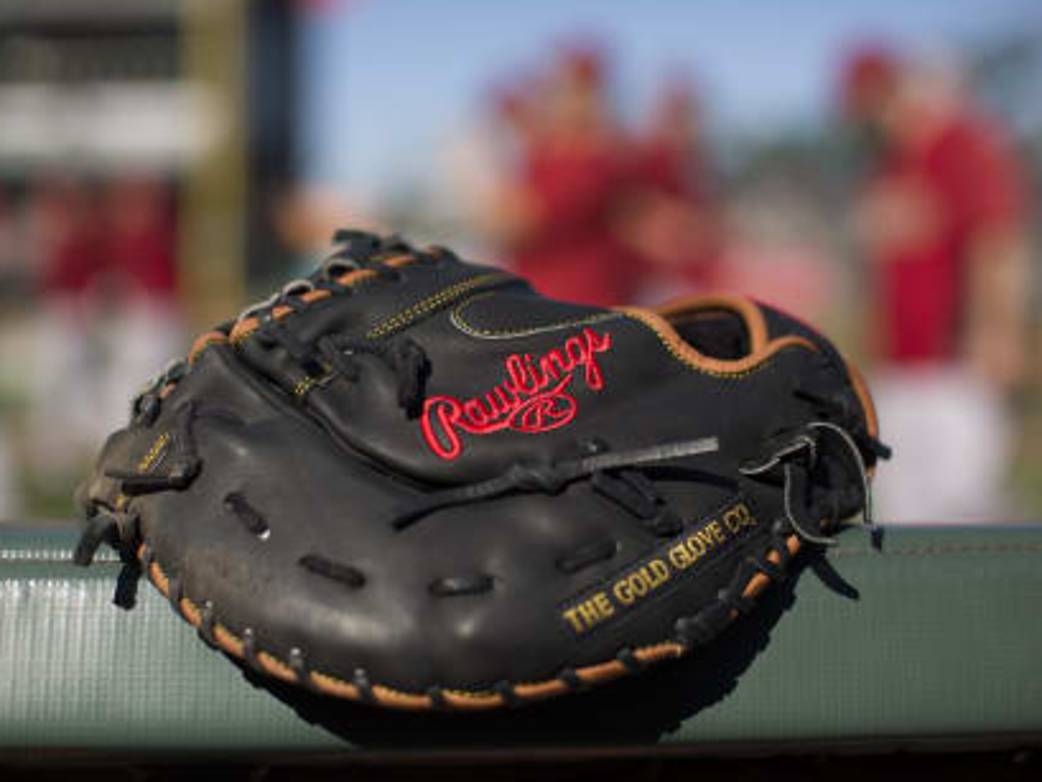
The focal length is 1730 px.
**Question:** Could you tell me how long the red shirt located at (941, 233) is in the real world, in feet? Digits only.
**Answer:** 2.4

**Question:** The red shirt located at (941, 233) — depth, in feet? Digits only.
**Answer:** 15.8

**Question:** the depth at the blurred person located at (941, 289), in feet? Digits only.
**Answer:** 16.1

